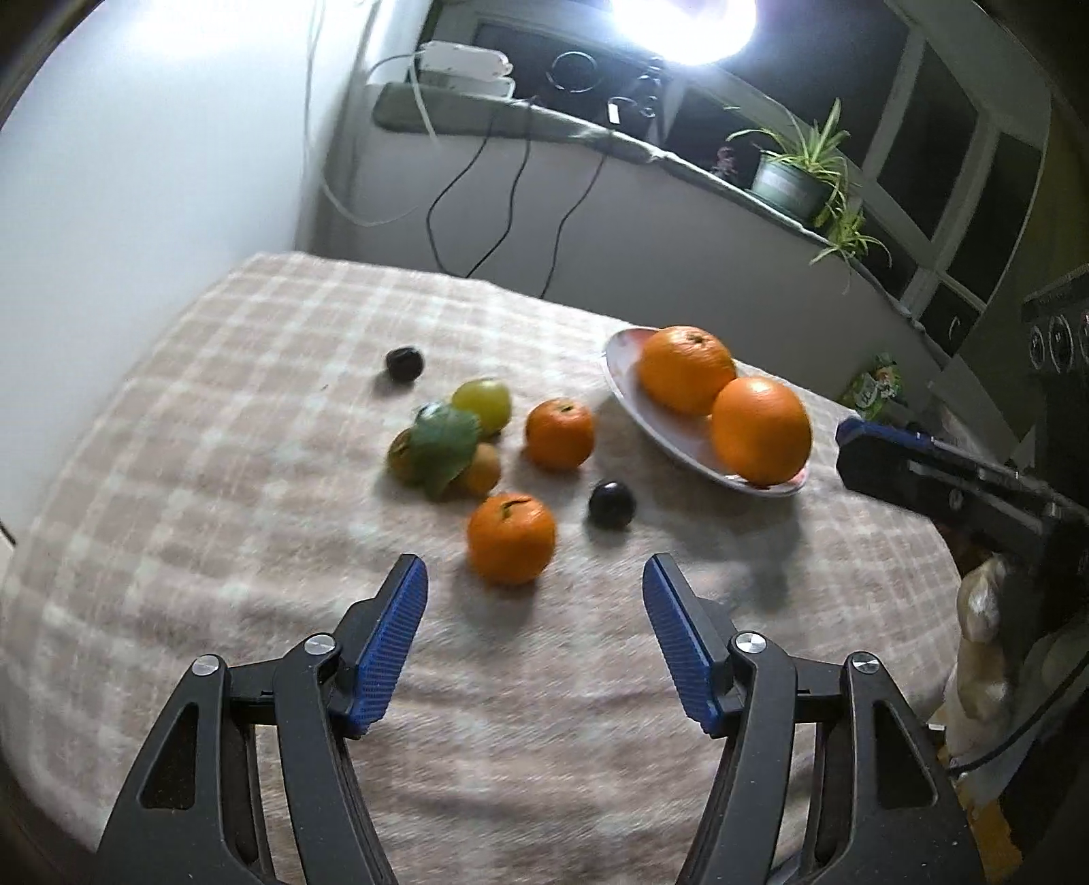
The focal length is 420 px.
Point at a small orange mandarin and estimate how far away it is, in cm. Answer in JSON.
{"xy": [511, 537], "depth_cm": 15.6}
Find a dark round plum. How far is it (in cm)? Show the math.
Pixel: (610, 504)
Edges: (587, 504), (636, 508)
Size in the image = √((636 − 587)² + (508 − 504)²) = 49 px
Physical size ≈ 2.6 cm
Distance from the camera = focal length × physical size / size in the image = 420 × 2.6 / 49 = 22.3 cm
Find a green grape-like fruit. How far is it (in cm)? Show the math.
Pixel: (485, 402)
Edges: (467, 381), (505, 426)
Size in the image = √((505 − 467)² + (426 − 381)²) = 59 px
Physical size ≈ 3.3 cm
Distance from the camera = focal length × physical size / size in the image = 420 × 3.3 / 59 = 23.5 cm
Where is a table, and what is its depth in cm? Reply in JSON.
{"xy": [203, 423], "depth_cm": 17.3}
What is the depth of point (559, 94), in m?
0.489
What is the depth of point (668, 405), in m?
0.286
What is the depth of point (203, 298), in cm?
24.7
